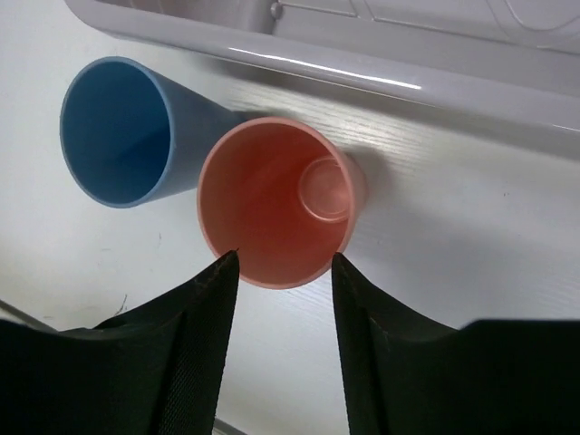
depth from camera for the spot at (559, 132)
[inches] -> About 5.8 inches from the camera.
Determine the distance from the blue cup at (116, 126) to the coral-pink cup at (272, 204). [inches] -> That's roughly 4.7 inches.
Check whether the distance from the camera to the blue cup at (116, 126) is below 18 inches. Yes or no? -> Yes
What's the camera's distance to the coral-pink cup at (272, 204)? [inches] -> The depth is 10.0 inches.
Could you work out the distance between the spot at (302, 404) and the spot at (250, 153)? [inches] -> About 9.8 inches.
Is the spot at (380, 87) nearer to the point the photo was taken from than the spot at (302, 404)? Yes or no? -> Yes
Okay, the spot at (250, 153) versus the spot at (261, 20): which one's closer to the camera? -> The spot at (250, 153) is closer to the camera.
